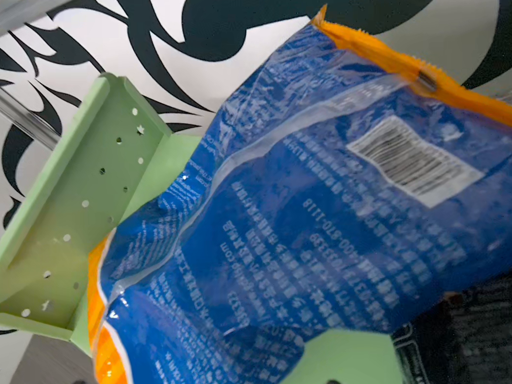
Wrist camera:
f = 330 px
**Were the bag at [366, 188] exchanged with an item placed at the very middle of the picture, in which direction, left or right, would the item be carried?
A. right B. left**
A

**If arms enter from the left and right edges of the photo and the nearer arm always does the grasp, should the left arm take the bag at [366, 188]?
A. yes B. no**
B

